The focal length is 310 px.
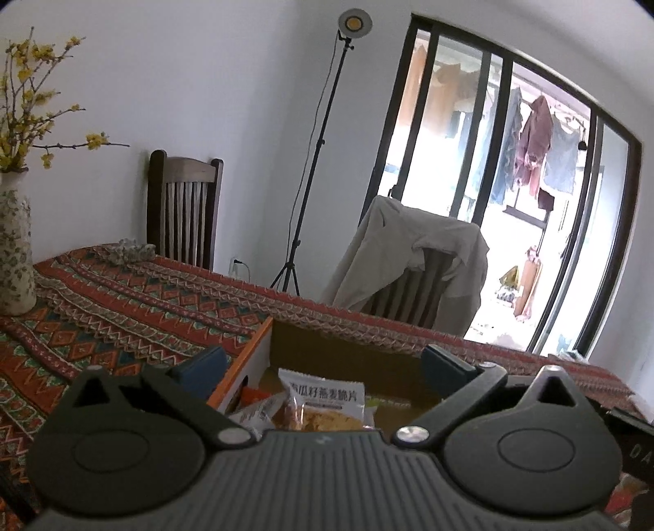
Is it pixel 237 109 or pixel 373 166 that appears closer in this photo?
pixel 237 109

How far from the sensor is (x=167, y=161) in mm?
676

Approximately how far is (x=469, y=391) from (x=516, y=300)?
4121 mm

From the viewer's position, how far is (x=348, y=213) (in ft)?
5.98

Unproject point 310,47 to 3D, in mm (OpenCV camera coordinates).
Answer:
(-93, -1400, 1538)

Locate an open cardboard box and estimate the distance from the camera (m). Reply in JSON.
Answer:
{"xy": [347, 351], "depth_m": 0.336}

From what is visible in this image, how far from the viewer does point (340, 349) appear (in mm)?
337

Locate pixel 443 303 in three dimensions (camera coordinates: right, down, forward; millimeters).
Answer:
(443, 119, 1083)

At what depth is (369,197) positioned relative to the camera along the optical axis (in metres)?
1.82

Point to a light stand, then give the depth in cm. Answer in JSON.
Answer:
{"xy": [313, 163], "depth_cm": 156.7}

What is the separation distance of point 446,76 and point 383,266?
186.5cm

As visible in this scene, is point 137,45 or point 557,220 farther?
point 557,220

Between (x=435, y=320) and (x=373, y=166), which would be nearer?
(x=435, y=320)

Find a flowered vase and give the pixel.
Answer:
[14, 249]

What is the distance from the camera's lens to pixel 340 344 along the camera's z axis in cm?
33.6

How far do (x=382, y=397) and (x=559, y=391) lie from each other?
0.976 feet

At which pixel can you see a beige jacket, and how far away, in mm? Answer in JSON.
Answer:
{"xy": [413, 262], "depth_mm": 1086}

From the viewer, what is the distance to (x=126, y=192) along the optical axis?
0.61m

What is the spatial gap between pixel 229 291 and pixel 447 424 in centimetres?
51.8

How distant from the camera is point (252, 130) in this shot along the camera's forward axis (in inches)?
49.66

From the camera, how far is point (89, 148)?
314 millimetres
